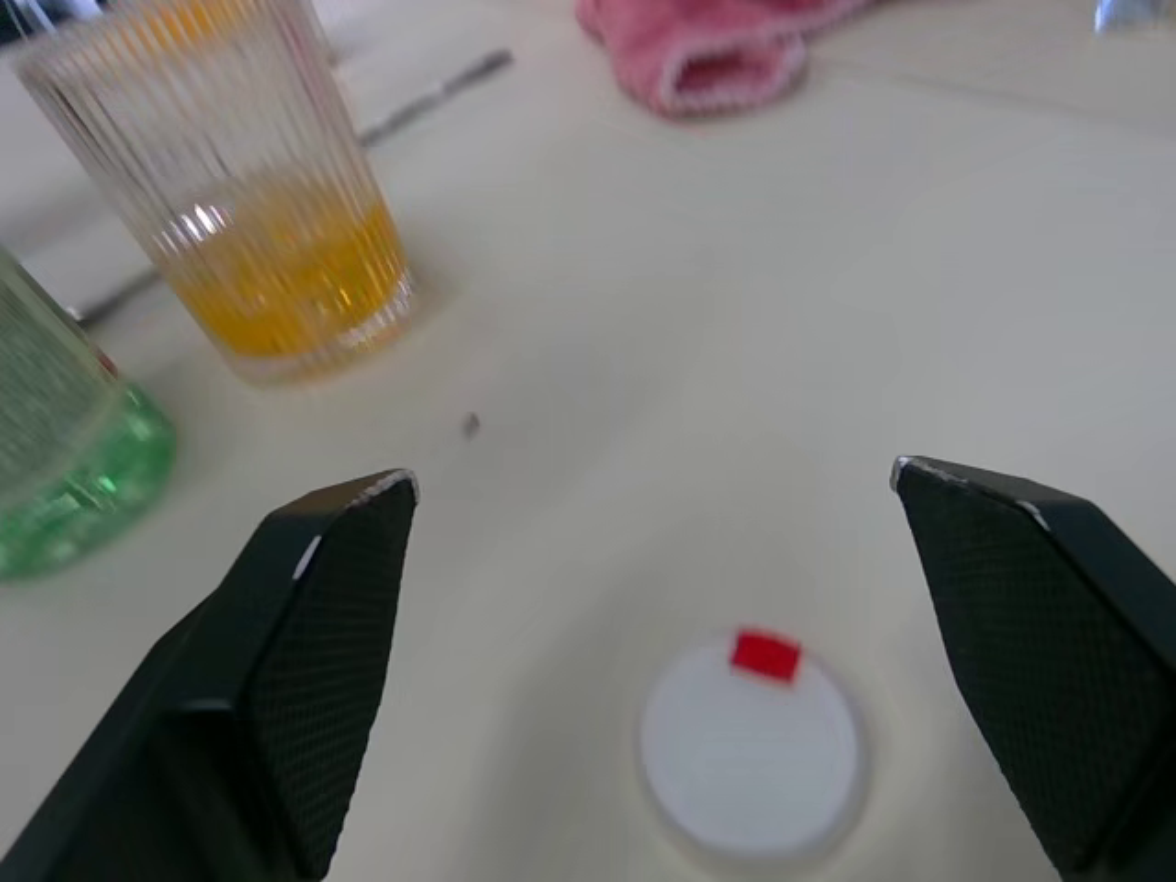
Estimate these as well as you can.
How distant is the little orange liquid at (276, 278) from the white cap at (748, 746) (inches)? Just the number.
6.6
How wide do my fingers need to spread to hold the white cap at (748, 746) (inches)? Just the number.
1.4
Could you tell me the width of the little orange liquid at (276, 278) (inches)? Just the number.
2.5
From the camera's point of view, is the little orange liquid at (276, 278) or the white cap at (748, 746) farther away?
little orange liquid
